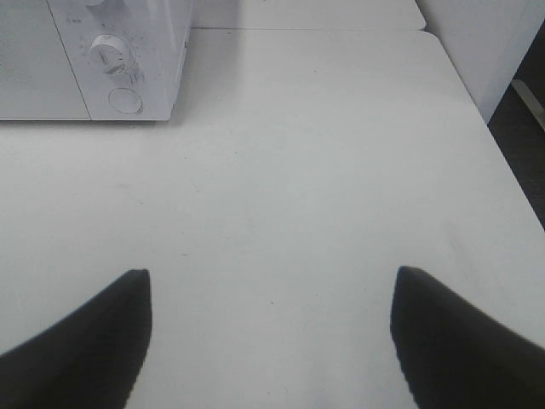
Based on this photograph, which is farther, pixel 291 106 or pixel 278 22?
pixel 278 22

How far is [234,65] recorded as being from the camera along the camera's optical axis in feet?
2.036

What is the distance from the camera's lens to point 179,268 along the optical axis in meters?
0.396

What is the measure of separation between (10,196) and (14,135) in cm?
9.8

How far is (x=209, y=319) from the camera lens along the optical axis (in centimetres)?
36.5

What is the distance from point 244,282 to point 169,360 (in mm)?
90

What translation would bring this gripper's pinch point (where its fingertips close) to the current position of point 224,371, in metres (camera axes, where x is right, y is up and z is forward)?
(-0.038, -0.113, 0.217)

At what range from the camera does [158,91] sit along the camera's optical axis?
47.7cm

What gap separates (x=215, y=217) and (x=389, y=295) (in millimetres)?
185

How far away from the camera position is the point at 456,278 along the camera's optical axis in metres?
0.397

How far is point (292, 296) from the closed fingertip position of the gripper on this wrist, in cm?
26.8

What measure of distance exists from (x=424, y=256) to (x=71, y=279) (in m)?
0.329

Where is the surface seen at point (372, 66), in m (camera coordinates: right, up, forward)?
(0.148, 0.180, 0.629)

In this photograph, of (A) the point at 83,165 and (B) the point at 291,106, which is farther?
(B) the point at 291,106

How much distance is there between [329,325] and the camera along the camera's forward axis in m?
0.363

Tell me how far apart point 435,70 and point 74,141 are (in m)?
0.501

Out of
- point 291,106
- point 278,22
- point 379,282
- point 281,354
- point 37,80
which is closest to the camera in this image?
point 281,354

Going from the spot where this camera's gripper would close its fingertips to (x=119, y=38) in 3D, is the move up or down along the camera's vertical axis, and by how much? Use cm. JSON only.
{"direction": "up", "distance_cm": 18.0}

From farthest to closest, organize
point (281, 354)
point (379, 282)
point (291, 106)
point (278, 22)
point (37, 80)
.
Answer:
point (278, 22)
point (291, 106)
point (37, 80)
point (379, 282)
point (281, 354)

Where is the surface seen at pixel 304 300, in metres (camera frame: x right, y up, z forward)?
(0.029, -0.100, 0.378)

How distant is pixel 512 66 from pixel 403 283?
52.7 centimetres

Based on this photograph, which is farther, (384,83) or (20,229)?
(384,83)

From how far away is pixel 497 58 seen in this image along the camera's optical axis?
0.529 metres

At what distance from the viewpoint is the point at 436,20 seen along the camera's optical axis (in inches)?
27.46

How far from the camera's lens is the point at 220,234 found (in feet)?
1.386

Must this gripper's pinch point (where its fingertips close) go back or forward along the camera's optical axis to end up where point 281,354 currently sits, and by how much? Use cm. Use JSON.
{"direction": "forward", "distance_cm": 22.6}

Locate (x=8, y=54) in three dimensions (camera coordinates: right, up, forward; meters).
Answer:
(-0.269, 0.137, 0.439)
